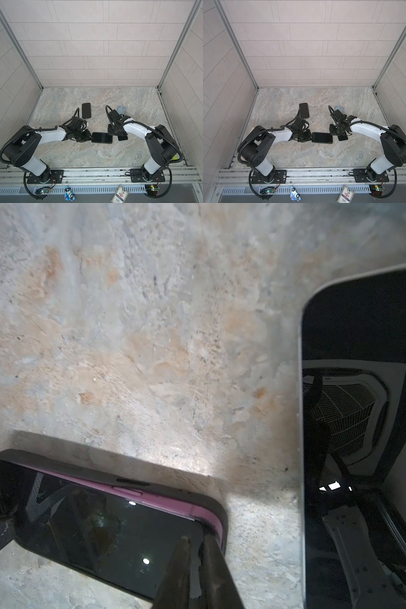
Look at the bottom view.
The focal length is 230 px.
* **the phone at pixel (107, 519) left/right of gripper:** left
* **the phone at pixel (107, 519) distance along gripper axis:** 3.3 centimeters
